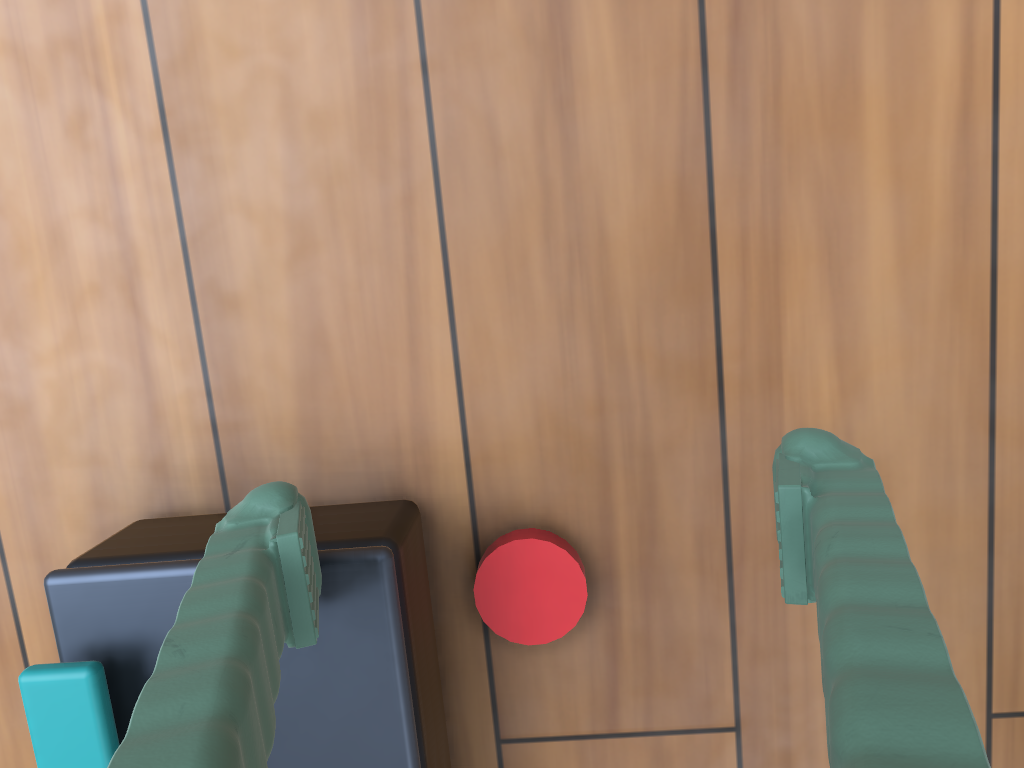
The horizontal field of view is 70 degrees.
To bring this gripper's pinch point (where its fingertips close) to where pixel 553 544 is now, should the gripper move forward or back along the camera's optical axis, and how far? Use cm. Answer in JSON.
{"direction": "forward", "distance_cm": 4.7}

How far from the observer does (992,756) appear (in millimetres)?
297

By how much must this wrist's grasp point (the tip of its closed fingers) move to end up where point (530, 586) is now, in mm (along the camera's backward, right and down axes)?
(-51, -2, 36)

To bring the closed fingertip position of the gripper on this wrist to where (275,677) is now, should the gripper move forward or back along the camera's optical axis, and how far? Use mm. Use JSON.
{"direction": "back", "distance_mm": 66}

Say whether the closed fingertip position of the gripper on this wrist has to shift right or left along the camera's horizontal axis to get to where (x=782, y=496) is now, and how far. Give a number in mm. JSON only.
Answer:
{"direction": "right", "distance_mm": 59}

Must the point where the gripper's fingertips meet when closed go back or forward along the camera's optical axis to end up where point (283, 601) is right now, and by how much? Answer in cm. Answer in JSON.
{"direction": "back", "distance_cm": 3.7}

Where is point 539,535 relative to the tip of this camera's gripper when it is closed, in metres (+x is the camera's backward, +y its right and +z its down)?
(-0.052, 0.002, 0.017)

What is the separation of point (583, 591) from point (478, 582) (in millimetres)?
41

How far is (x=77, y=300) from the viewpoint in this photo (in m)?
0.286

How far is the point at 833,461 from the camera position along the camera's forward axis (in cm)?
19.9

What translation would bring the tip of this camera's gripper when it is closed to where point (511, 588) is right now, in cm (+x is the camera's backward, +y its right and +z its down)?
(-5.1, -0.9, 3.7)

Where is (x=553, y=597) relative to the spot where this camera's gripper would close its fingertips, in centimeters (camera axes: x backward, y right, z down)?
(-5.1, 0.7, 4.1)

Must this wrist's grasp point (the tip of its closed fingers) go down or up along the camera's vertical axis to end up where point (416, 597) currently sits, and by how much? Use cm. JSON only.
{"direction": "down", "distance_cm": 3.7}

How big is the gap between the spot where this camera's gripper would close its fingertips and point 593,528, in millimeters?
66

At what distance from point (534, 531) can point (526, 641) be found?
43 mm

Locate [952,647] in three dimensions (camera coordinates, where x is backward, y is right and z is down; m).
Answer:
(-0.290, 0.176, 0.105)

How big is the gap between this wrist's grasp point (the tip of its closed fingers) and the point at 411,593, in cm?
6.3

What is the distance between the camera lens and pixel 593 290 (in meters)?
0.274

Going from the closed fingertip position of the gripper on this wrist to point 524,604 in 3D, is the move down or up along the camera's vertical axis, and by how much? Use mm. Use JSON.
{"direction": "down", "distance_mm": 44}

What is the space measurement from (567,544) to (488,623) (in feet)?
0.143
